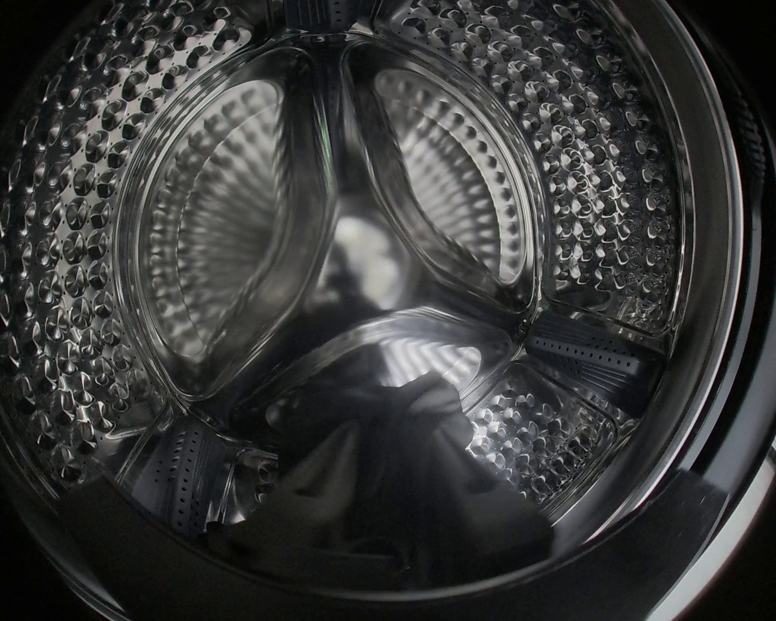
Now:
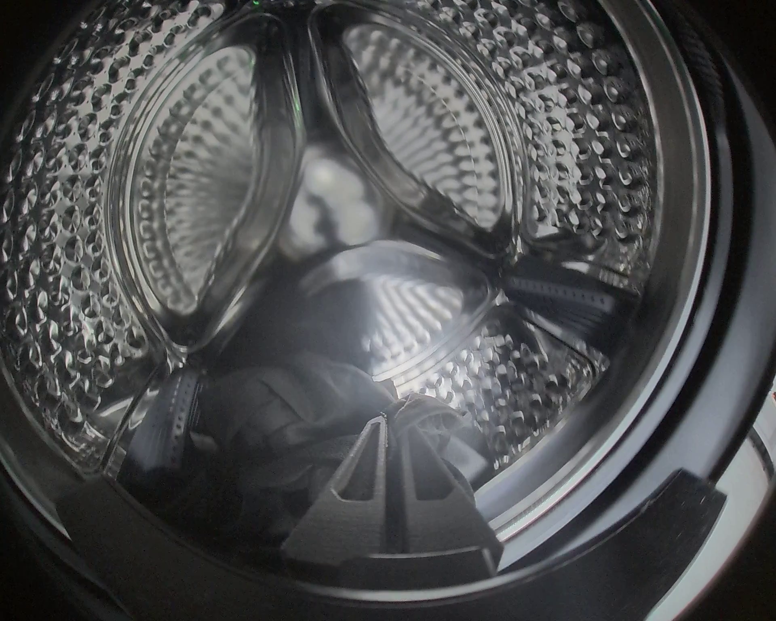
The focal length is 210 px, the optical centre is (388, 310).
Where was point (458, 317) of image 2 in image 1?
[477, 374]
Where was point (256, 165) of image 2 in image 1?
[281, 214]
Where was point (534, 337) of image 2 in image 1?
[556, 396]
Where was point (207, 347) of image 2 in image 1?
[215, 398]
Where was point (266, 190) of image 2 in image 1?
[292, 243]
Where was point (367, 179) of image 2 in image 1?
[397, 238]
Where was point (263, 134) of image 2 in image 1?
[289, 180]
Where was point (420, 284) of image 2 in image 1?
[440, 345]
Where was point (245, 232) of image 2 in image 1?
[268, 285]
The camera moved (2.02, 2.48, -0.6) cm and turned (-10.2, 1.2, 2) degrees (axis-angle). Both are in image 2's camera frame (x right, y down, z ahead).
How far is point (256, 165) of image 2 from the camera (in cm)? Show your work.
Same point in image 1: (281, 214)
Lens distortion: too large to triangulate
Depth ≈ 14.0 cm
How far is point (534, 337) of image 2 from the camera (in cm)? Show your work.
Same point in image 1: (556, 396)
Lens distortion: too large to triangulate
Depth ≈ 21.5 cm
